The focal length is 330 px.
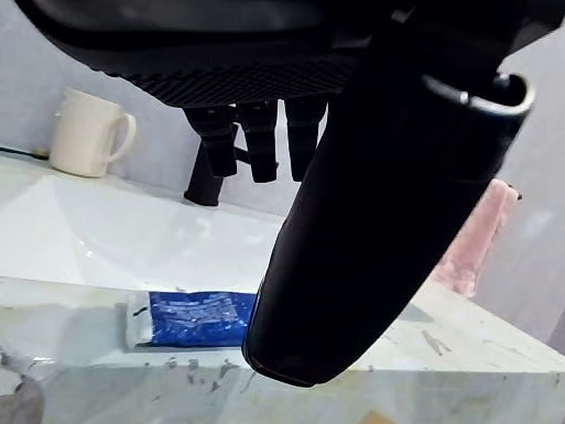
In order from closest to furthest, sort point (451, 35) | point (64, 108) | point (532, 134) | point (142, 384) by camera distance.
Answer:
point (451, 35) → point (142, 384) → point (64, 108) → point (532, 134)

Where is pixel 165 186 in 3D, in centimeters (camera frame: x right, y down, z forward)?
(-21.1, -4.5, 62.4)

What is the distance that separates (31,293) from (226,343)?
10.7 centimetres

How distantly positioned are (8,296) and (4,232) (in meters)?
0.131

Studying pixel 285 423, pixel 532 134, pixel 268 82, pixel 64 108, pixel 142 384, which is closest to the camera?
pixel 268 82

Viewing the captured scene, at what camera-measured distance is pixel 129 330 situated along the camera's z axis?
0.176 meters

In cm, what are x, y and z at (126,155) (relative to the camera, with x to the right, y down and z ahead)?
(-26.4, -9.4, 58.8)

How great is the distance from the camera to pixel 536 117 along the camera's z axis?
0.848 metres

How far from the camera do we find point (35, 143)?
1.797ft

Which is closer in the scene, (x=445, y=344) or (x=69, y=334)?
(x=69, y=334)

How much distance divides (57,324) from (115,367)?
4.0 cm

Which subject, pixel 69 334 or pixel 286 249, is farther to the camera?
pixel 69 334

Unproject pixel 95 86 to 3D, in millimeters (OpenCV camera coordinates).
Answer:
(-293, -196, 552)

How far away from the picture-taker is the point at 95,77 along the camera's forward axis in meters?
0.549

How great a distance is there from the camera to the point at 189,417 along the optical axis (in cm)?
17.3

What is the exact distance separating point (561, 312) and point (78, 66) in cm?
142.8

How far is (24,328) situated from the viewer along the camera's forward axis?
15.7cm

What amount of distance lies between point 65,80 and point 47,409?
538 millimetres

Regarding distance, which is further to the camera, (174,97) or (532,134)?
(532,134)

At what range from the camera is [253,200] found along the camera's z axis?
0.692m

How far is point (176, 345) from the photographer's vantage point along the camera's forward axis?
0.571 feet

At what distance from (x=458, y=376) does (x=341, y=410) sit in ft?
0.409

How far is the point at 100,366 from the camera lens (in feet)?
0.494
